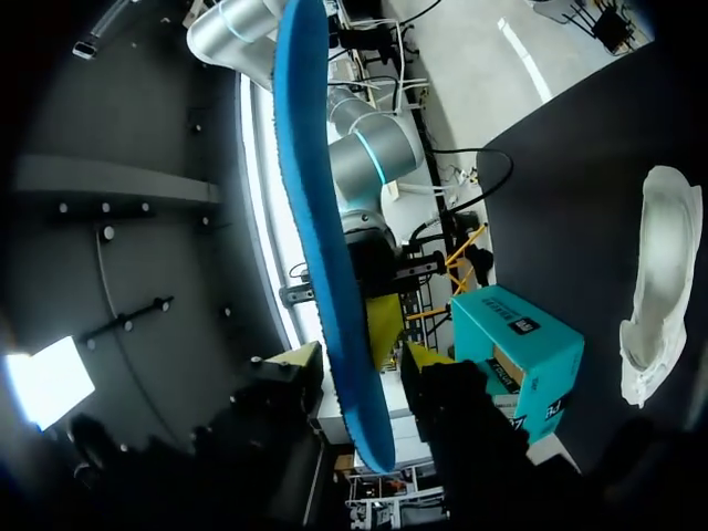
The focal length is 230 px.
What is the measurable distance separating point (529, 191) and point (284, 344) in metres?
3.287

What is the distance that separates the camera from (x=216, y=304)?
8.808 ft

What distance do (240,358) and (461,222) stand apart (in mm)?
3462

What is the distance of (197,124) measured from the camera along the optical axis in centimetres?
244.3

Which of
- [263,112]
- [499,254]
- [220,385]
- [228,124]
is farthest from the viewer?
[263,112]

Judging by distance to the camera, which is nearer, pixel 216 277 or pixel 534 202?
pixel 534 202

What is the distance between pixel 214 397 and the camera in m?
2.030

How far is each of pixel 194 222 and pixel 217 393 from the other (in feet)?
7.291

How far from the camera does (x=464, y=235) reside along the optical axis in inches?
93.66

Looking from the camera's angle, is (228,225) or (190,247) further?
(228,225)

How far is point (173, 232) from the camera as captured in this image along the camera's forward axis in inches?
80.93

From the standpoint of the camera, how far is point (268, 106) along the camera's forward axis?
2.841 metres

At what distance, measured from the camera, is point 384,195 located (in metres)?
2.999

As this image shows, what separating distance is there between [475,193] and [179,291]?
3.387 m

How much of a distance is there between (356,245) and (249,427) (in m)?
0.177

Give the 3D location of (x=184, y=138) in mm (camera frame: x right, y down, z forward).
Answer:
(-2533, -1695, 2256)

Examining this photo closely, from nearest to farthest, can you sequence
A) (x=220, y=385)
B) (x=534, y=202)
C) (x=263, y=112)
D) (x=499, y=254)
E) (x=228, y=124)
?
(x=534, y=202) → (x=499, y=254) → (x=220, y=385) → (x=228, y=124) → (x=263, y=112)

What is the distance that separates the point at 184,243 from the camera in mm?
2245

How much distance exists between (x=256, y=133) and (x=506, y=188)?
3.472m

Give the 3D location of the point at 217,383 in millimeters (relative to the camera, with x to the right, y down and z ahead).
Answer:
(-1824, 1582, 2198)

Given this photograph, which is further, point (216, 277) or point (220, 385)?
point (216, 277)

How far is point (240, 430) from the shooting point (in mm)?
55

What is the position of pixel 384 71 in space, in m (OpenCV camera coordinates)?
(0.324, -2.734, 2.595)
